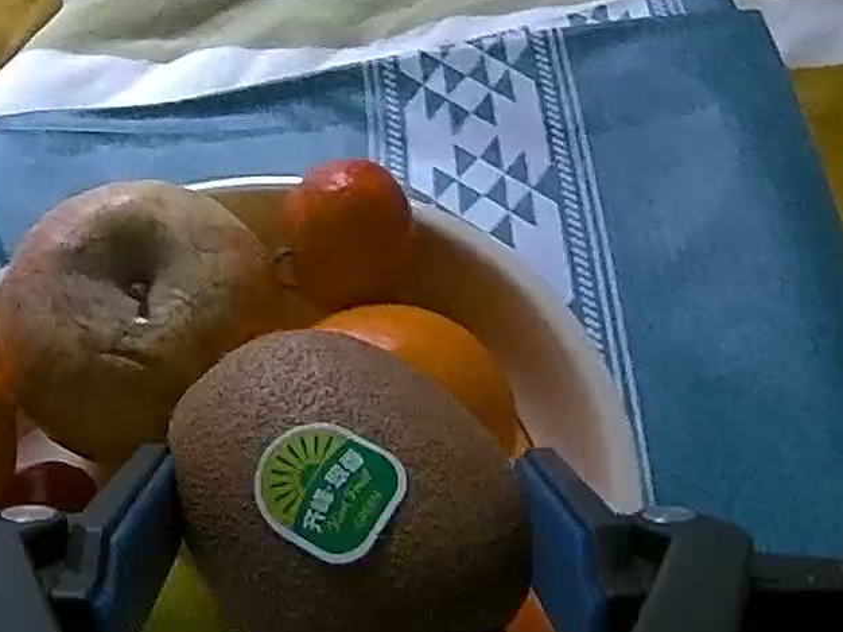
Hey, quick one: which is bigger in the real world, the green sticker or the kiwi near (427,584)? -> kiwi
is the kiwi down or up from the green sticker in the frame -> down
